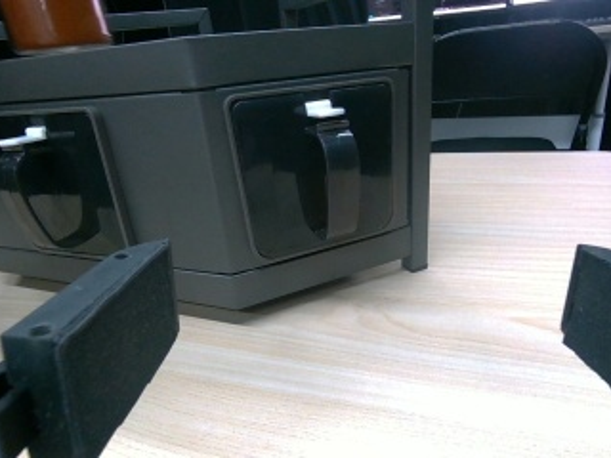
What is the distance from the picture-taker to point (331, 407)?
17.3 cm

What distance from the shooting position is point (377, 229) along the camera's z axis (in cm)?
23.8

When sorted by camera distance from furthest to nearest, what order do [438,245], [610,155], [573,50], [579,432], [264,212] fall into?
[573,50], [610,155], [438,245], [264,212], [579,432]

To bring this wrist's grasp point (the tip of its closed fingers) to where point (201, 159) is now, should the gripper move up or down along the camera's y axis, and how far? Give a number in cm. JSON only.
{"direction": "up", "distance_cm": 3.9}

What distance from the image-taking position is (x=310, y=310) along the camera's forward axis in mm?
242

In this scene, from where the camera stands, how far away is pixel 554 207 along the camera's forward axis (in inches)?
13.49

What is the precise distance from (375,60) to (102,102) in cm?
13.4

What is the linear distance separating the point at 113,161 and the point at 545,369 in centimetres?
23.0

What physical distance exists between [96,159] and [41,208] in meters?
0.041

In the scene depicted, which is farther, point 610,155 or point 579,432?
point 610,155

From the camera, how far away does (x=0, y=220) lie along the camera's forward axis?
0.948 ft

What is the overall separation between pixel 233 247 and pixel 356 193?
2.62 inches

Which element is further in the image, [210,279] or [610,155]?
[610,155]

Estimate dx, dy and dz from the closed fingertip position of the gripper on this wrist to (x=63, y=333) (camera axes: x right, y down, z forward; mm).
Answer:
(-49, 8, -52)

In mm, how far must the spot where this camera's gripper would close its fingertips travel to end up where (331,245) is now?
120

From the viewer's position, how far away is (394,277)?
26.4 centimetres

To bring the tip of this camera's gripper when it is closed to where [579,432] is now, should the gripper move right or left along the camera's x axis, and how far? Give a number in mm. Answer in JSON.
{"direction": "right", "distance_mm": 85}

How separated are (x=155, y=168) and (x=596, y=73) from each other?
3.734 ft

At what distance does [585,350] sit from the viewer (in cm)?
8.5

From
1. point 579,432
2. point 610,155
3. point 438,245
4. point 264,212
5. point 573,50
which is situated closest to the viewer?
point 579,432

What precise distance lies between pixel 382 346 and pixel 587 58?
3.526ft

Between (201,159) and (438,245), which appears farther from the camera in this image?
(438,245)

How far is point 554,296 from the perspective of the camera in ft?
0.736

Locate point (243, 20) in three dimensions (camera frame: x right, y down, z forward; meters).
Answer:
(-0.255, -0.867, 1.734)

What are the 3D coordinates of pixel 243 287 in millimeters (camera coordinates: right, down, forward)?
(-32, 30, 219)

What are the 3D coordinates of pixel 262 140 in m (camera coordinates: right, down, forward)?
(-0.020, -0.041, 0.193)

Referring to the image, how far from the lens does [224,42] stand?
17.7 centimetres
